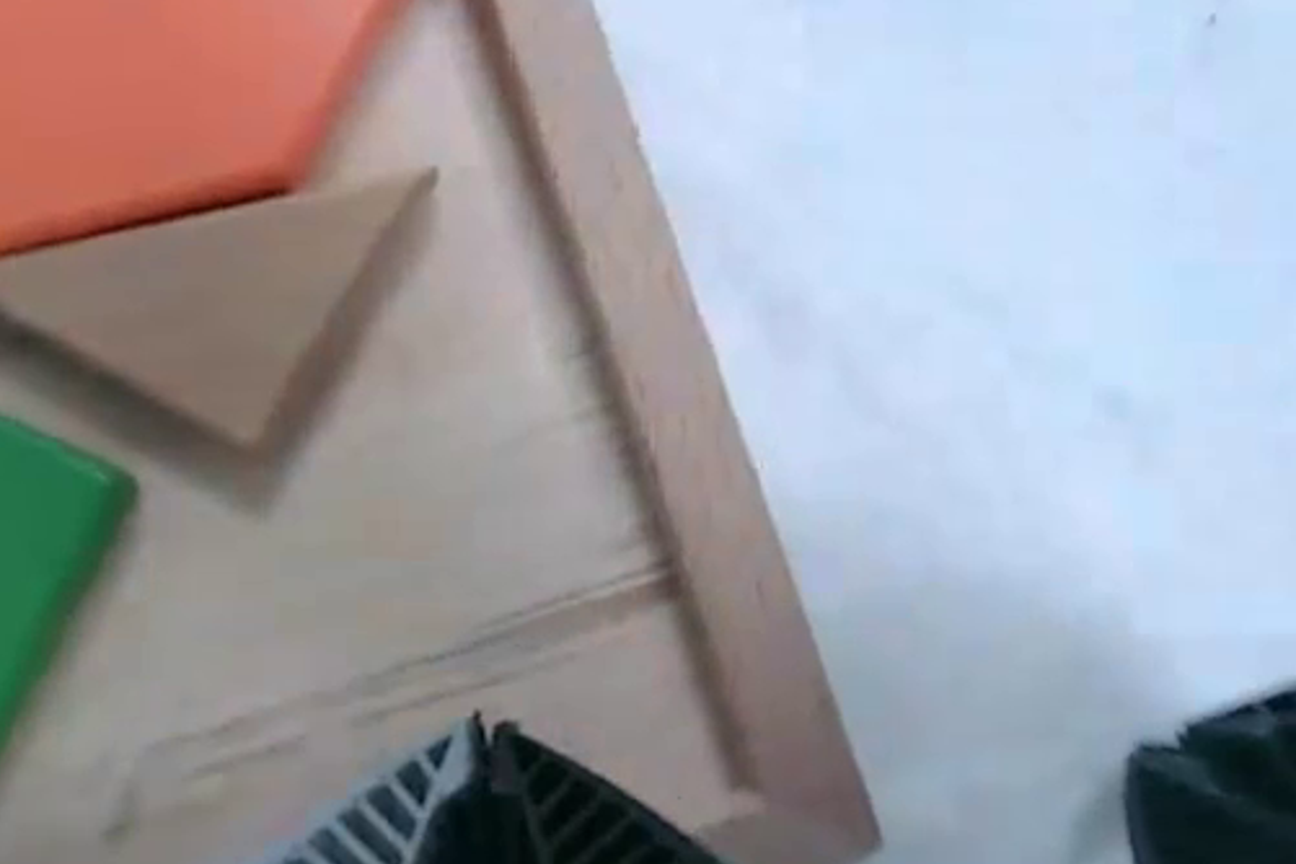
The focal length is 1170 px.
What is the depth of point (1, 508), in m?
0.123
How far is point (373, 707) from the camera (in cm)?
12.8
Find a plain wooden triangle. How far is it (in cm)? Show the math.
Position in the image: (200, 311)
Edge pixels: (182, 217), (231, 440)
Apparent size = √((231 − 182)² + (440 − 217)²) = 228 px
True size ≈ 2.4 cm
Depth = focal length × true size / apparent size = 1170 × 2.4 / 228 = 12.3 cm
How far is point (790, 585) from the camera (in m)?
0.131
